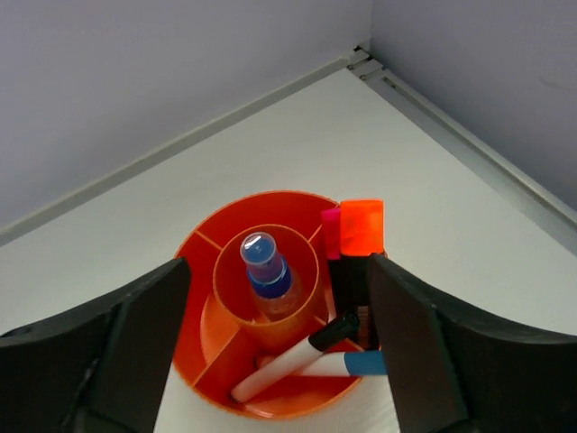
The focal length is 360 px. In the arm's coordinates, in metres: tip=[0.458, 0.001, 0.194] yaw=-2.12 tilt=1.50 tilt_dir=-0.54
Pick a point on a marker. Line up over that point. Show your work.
Marker: at (307, 351)
Spot straight below the gripper: (297, 311)
Gap right in the picture: about 0.002 m
Gap up in the picture: about -0.015 m
Picture right, in the arm's axes = (cos(yaw), sin(yaw)) = (cos(-2.12), sin(-2.12)) = (-0.522, -0.853)
Picture up, in the arm's axes = (-sin(yaw), cos(yaw)) = (0.853, -0.522)
Move = gap right * picture right + gap up * picture up = 0.002 * (-0.522, -0.853) + (-0.015) * (0.853, -0.522) = (-0.014, 0.006) m
Goal = tip + move = (0.458, 0.001) + (-0.014, 0.006) = (0.444, 0.007) m
Distance to move = sqrt((-0.014)^2 + 0.006^2) = 0.015 m
Already lined up (within 0.02 m)? 0.015 < 0.02, so yes
